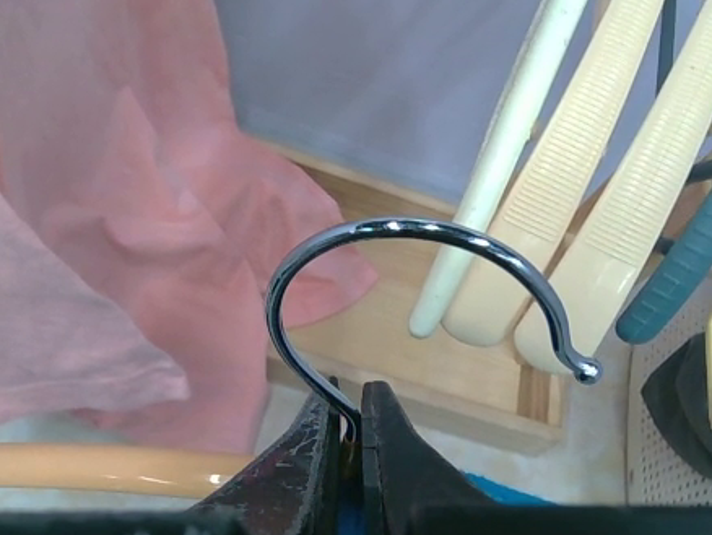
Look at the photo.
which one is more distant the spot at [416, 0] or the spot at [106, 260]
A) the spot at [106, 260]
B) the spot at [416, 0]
B
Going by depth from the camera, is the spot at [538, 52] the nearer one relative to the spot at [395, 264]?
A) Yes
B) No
A
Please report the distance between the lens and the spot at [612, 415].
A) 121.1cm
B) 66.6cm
B
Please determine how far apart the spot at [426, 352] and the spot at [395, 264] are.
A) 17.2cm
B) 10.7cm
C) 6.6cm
B
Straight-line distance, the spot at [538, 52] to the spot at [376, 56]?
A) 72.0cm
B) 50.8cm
B
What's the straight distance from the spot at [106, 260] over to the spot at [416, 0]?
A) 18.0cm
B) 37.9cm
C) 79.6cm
B
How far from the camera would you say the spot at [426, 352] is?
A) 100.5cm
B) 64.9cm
B
